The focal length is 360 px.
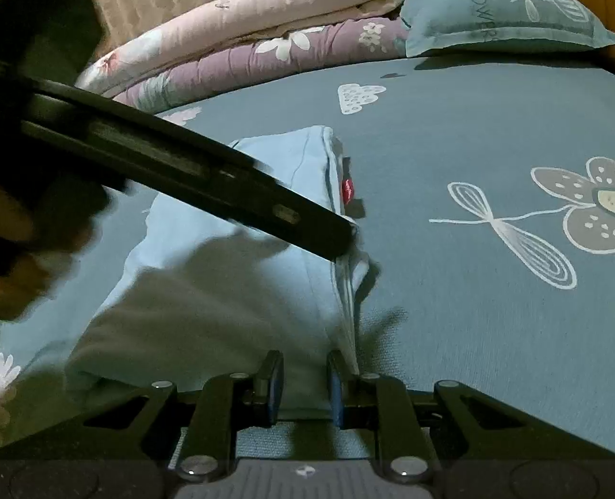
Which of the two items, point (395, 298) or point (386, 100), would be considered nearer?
point (395, 298)

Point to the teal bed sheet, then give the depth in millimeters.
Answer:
(509, 334), 153 millimeters

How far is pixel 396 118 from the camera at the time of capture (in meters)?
0.377

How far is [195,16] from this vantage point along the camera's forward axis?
0.641 meters

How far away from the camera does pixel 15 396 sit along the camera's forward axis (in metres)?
0.192

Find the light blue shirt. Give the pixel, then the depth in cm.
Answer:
(241, 296), 17.7 cm

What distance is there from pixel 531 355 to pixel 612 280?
0.083 m

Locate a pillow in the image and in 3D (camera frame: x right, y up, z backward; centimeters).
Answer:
(504, 10), at (33.6, 42.3, -44.0)

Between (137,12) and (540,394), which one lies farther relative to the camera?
(137,12)

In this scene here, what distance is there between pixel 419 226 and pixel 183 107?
26.78 inches

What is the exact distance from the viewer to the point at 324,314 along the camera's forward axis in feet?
0.529

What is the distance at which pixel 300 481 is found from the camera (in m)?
0.049

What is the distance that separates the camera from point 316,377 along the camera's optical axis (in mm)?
142

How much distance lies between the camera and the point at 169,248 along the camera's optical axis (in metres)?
0.217

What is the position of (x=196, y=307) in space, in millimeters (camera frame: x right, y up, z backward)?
(-55, -28, -170)

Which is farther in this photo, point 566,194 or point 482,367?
point 566,194

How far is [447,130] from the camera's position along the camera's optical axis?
0.332m

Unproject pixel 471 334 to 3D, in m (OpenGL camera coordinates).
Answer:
(0.082, -0.041, -0.160)

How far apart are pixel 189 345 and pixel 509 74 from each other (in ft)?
1.894

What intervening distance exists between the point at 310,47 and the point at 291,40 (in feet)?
0.158
